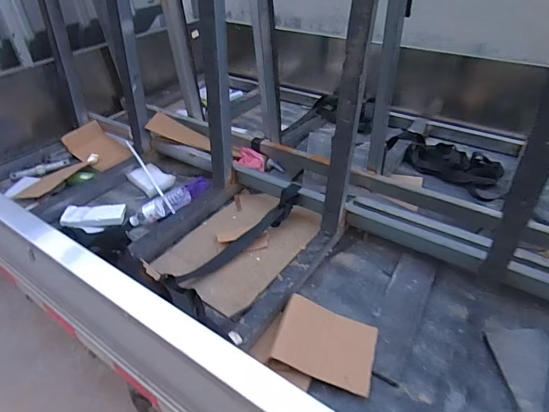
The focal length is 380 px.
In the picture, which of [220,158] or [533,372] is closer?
[533,372]

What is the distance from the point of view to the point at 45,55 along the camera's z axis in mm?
1562

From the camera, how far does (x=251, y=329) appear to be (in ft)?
2.791

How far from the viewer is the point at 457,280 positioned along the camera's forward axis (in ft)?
3.378

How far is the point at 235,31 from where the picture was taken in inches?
72.42

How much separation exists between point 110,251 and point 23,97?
0.966 metres

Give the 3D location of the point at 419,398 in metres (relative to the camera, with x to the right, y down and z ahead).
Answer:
(0.307, 0.407, 0.803)

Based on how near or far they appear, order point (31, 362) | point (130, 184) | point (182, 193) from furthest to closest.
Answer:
point (31, 362) > point (130, 184) > point (182, 193)

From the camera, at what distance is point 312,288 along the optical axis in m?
1.026

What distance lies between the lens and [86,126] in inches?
63.03

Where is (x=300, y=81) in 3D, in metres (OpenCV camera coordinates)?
(0.160, -0.754, 2.306)

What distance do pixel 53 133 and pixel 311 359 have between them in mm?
1454

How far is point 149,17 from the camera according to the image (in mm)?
1888

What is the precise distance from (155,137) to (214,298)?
74.9 cm

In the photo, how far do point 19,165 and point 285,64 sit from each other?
4.843ft

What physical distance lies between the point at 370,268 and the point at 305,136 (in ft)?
2.327

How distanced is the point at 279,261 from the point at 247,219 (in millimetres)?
205

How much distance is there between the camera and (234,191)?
1330 mm

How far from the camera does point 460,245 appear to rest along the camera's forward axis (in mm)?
953

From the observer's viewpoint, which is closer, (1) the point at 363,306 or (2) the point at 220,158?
(1) the point at 363,306

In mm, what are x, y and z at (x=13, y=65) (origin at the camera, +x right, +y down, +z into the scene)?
(-1032, -555, 1502)

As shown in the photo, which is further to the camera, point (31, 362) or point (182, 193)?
point (31, 362)

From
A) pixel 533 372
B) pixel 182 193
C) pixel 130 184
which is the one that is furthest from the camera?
pixel 130 184
